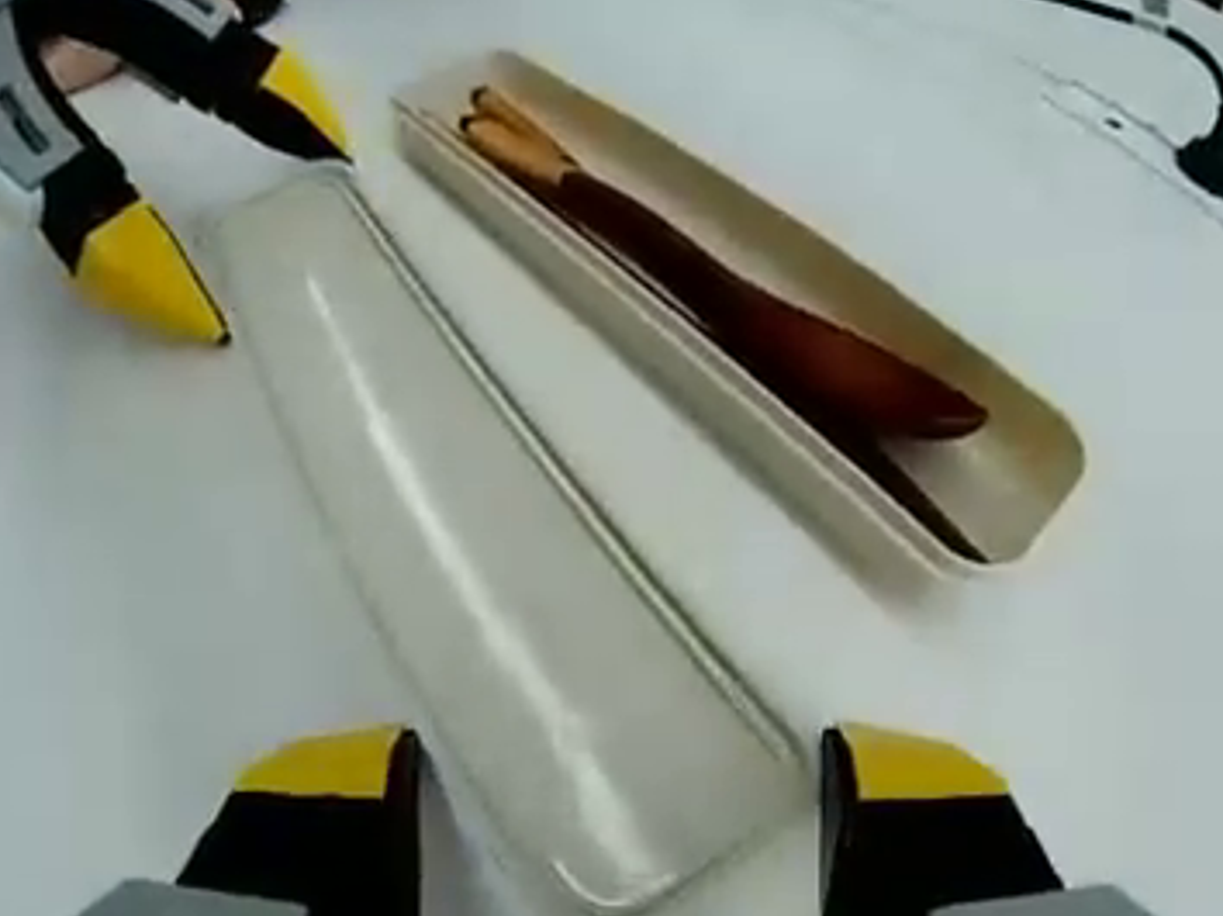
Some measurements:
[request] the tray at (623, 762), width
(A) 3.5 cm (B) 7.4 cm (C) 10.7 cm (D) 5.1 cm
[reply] (D)
